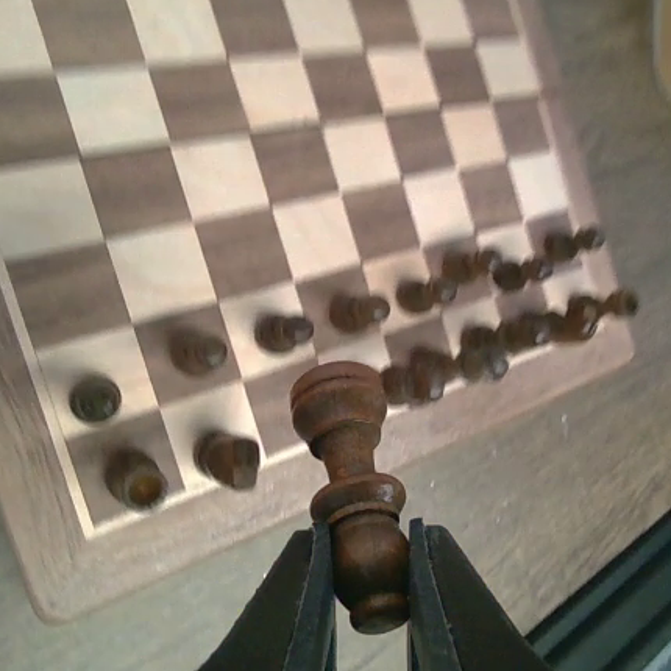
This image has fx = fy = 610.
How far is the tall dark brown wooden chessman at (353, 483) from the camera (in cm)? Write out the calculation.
True span ≈ 4.5 cm
Endpoints: (330, 364), (383, 631)
Span in the image = √((383 − 330)² + (631 − 364)²) = 272 px
Depth = focal length × true span / span in the image = 610 × 4.5 / 272 = 10.1 cm
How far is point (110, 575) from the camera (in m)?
0.20
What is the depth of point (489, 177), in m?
0.28
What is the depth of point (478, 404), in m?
0.27
